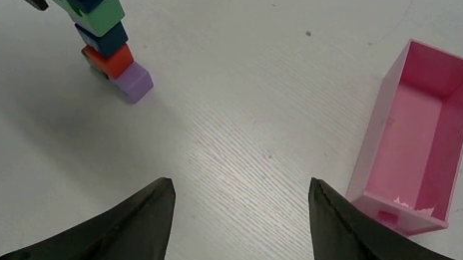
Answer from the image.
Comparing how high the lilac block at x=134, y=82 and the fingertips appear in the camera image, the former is higher.
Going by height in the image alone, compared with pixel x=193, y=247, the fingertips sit higher.
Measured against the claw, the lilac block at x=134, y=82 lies left.
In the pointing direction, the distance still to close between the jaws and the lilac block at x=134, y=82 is 0.215 m.
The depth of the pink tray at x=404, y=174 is 0.405 m.
